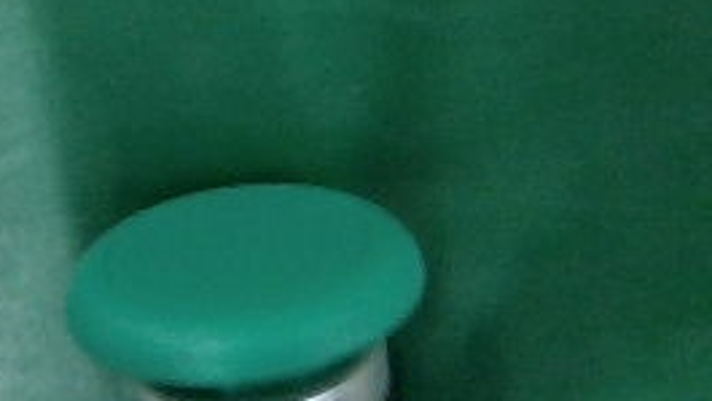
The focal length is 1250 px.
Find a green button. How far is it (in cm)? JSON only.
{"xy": [229, 289], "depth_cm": 13.3}
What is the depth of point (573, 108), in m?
0.15
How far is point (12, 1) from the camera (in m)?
0.15
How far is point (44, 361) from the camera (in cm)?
15.6
